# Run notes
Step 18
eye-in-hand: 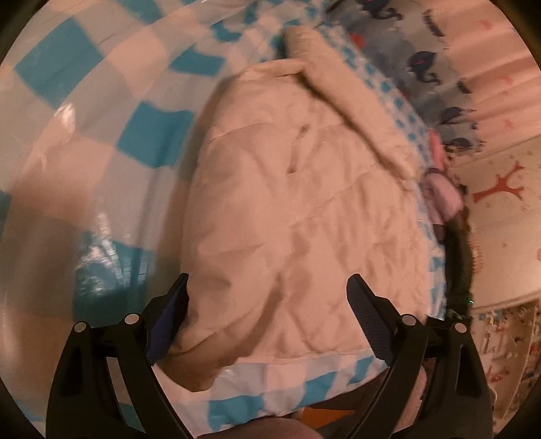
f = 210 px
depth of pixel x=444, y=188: 65.0 centimetres
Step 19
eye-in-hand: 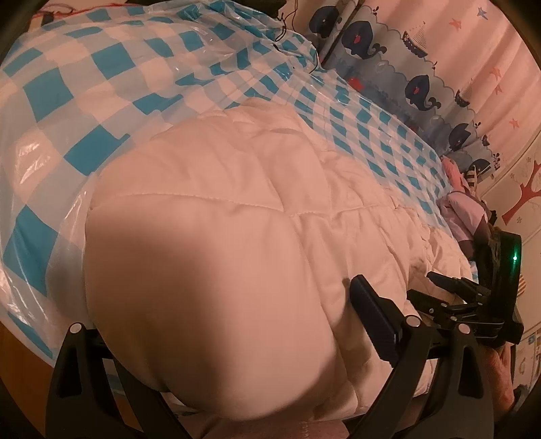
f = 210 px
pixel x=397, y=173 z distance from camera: 56.6 centimetres
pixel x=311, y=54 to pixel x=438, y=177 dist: 80.5 centimetres
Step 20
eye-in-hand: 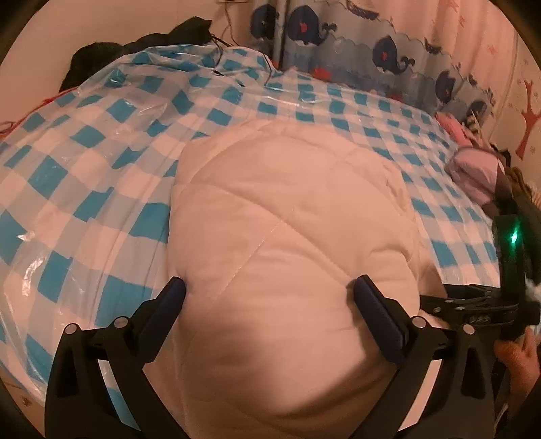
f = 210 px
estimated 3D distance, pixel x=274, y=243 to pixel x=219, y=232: 3.1 centimetres
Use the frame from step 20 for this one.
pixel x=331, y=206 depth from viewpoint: 11.6 centimetres
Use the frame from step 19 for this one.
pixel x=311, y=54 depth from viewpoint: 61.6 centimetres
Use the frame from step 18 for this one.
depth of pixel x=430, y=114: 84.2 centimetres
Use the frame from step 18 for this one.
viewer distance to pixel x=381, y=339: 7.3 centimetres
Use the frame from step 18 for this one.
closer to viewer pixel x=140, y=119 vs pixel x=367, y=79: pixel x=140, y=119
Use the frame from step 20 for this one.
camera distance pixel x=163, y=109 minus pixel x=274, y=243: 26.9 centimetres
